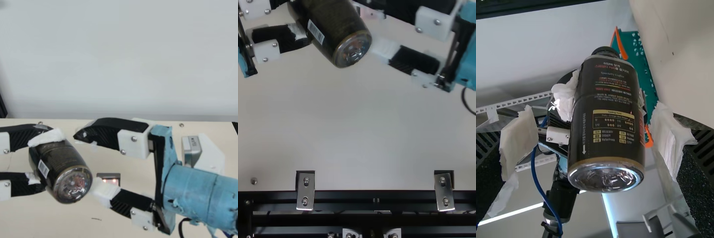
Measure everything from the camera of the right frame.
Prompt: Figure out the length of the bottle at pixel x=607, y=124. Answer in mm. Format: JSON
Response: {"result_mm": 133}

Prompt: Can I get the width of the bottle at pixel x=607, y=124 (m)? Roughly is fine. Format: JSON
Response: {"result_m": 0.06}

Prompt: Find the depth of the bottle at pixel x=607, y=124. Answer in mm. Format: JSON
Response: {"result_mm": 150}

